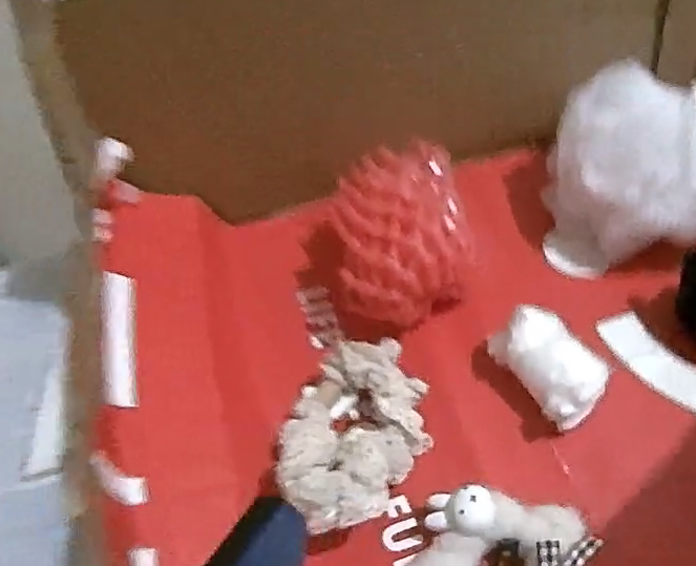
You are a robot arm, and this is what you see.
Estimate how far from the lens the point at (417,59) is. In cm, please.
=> 28.0 cm
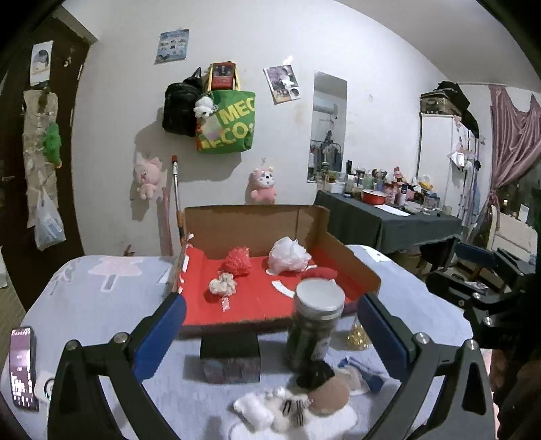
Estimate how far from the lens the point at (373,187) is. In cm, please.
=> 145.9 cm
